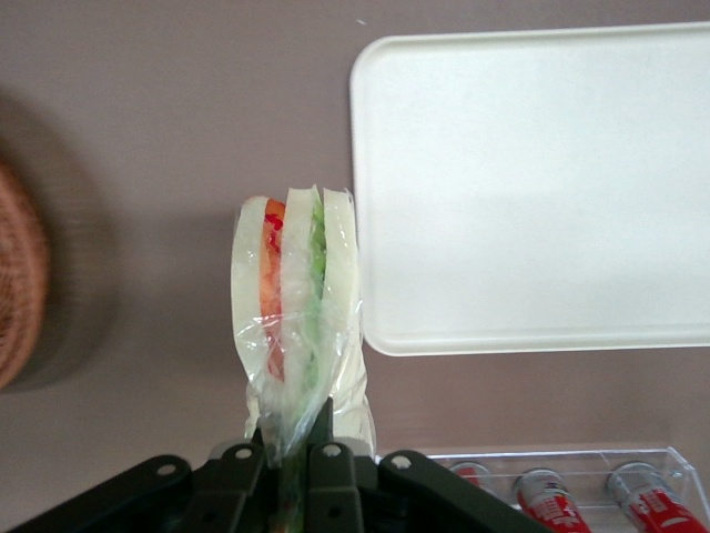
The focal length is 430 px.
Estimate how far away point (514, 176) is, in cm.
36.1
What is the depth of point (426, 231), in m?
0.376
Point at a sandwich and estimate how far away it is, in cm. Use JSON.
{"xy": [296, 305], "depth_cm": 14.9}
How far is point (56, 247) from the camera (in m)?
0.384
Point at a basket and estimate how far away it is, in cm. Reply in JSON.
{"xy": [17, 288], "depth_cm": 33.6}
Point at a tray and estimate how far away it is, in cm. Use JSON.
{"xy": [534, 190], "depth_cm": 36.5}
